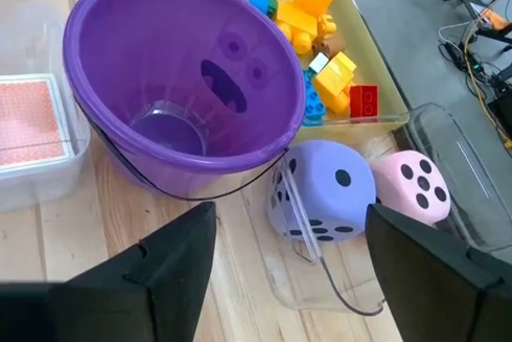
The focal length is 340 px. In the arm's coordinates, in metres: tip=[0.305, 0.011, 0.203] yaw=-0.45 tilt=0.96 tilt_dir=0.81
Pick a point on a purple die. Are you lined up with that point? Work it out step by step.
Purple die: pixel (330, 171)
Going straight down, the gripper lands at: (167, 301)
Error right in the picture ≈ 0.116 m
Error up in the picture ≈ 0.107 m
Picture right, in the arm's axes = (cos(yaw), sin(yaw)) = (cos(-0.45), sin(-0.45)) = (0.900, -0.435)
Picture up, in the arm's axes = (-sin(yaw), cos(yaw)) = (0.435, 0.900)
Move = error right × picture right + error up × picture up = 0.116 × (0.900, -0.435) + 0.107 × (0.435, 0.900) = (0.151, 0.046) m
Target = tip + move = (0.305, 0.011) + (0.151, 0.046) = (0.456, 0.057) m
Distance to move = √(0.151² + 0.046²) = 0.158 m
Lined up (within 0.02 m)? 0.158 ≥ 0.02, so no
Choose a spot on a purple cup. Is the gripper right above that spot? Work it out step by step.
Purple cup: pixel (184, 69)
Going straight down, the gripper lands at: (167, 301)
Error right in the picture ≈ -0.022 m, ignoring height (the point only appears right of the landing spot because of the viewpoint)
Error up in the picture ≈ 0.202 m
Picture right, in the arm's axes = (cos(yaw), sin(yaw)) = (cos(-0.45), sin(-0.45)) = (0.900, -0.435)
Picture up, in the arm's axes = (-sin(yaw), cos(yaw)) = (0.435, 0.900)
Move = error right × picture right + error up × picture up = -0.022 × (0.900, -0.435) + 0.202 × (0.435, 0.900) = (0.068, 0.191) m
Target = tip + move = (0.305, 0.011) + (0.068, 0.191) = (0.373, 0.202) m
Distance to move = √(0.068² + 0.191²) = 0.203 m
Lined up (within 0.02 m)? 0.203 ≥ 0.02, so no
